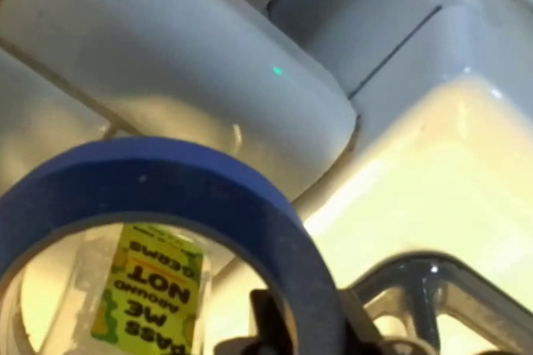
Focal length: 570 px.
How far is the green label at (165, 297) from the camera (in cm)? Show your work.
True span ≈ 2.9 cm
Opposite edges: (106, 279), (198, 308)
Span in pixels = sqrt((198 - 106)^2 + (308 - 279)^2) = 96 px
Depth = focal length * true span / span in pixels = 570 * 2.9 / 96 = 17.2 cm
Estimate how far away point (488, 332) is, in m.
0.217
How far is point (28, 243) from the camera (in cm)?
13.0
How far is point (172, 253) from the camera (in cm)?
17.9
